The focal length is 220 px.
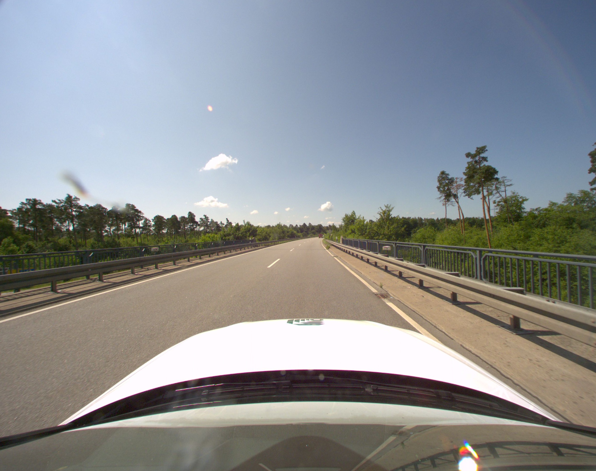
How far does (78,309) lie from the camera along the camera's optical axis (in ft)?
15.7

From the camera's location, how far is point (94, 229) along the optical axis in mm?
69634

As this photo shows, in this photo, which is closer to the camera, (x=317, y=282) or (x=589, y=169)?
(x=317, y=282)

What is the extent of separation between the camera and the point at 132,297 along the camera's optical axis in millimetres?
5698

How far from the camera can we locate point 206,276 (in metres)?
8.59

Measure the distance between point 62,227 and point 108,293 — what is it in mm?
104506

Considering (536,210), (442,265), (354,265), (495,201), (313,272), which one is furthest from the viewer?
(536,210)

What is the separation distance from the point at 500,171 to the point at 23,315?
53893 millimetres

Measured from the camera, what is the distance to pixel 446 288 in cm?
424

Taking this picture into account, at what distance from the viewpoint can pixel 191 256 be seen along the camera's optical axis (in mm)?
12243

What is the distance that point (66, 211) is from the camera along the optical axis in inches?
2501

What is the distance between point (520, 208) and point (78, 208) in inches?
5043

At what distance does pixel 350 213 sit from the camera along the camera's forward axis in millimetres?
47206

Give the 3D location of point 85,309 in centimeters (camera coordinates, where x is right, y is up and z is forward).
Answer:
(-455, -157, 469)

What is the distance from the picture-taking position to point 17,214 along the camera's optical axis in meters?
75.3

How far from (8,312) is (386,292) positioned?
26.9ft

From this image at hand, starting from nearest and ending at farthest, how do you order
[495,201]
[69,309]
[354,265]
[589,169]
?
[69,309]
[354,265]
[589,169]
[495,201]

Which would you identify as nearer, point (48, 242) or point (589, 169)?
point (589, 169)

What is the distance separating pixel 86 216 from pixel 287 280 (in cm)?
8620

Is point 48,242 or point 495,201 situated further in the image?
point 48,242

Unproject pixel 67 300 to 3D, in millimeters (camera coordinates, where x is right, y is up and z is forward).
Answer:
(-5622, -1578, 5345)

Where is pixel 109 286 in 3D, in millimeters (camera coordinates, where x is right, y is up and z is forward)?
(-5768, -1558, 6681)

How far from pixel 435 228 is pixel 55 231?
395 ft
